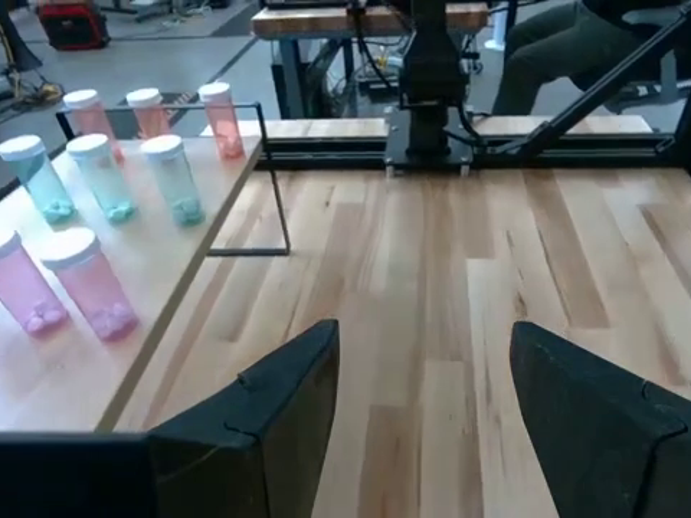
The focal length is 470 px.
Question: Estimate how far from the lens the point at x=114, y=491 is. (in meters) Just the number.
Answer: 0.036

Question: What's the z-distance of the point at x=16, y=416 from the camera? (in meters) Just the number.
Answer: 0.246

Question: Which is closer to the camera if you compare the point at x=13, y=278 and the point at x=398, y=295?
Answer: point at x=13, y=278

Question: I'd like the distance from the camera to the point at x=321, y=361. (in meters) Just the number.
Answer: 0.084

Question: Please identify which of the point at x=255, y=262 and the point at x=498, y=350 is nearest the camera.
Answer: point at x=498, y=350

